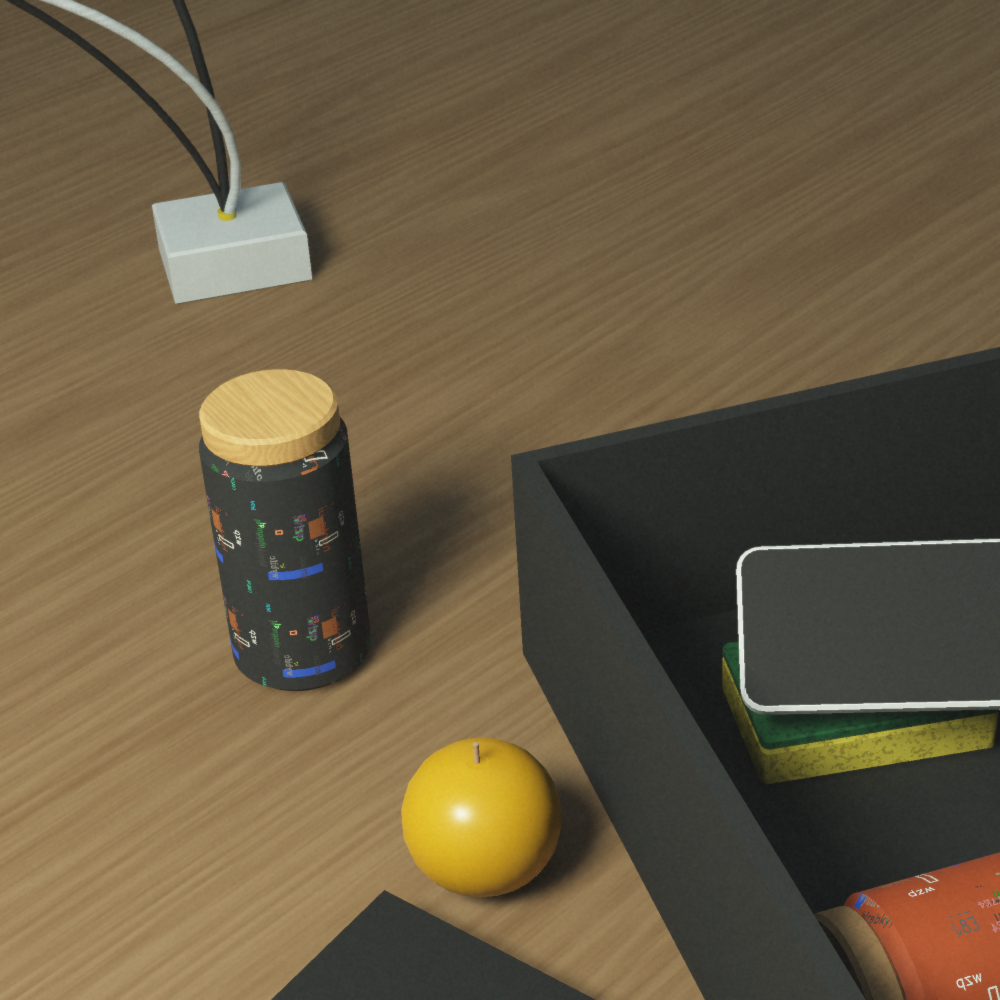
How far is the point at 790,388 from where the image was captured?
1.215 metres

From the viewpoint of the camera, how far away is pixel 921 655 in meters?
0.895

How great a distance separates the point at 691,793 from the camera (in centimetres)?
78.9

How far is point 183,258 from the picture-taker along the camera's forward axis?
1.321m

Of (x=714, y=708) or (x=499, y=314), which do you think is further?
(x=499, y=314)

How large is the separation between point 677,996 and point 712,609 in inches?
9.81

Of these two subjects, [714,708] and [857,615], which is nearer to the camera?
[857,615]

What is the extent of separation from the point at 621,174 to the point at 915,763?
2.096ft

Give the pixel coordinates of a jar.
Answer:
(285, 528)

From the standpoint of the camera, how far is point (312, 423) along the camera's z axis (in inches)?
36.70

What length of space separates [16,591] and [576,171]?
0.568 meters

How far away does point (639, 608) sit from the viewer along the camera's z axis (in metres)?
1.020

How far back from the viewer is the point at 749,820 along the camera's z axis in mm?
750

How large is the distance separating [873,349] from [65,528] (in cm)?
49.5

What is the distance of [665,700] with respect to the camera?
808 mm

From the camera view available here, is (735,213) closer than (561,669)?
No

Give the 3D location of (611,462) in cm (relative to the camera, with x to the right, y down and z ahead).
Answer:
(5.3, -1.8, 96.5)

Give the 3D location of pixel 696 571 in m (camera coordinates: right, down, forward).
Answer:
(0.098, 0.036, 1.018)
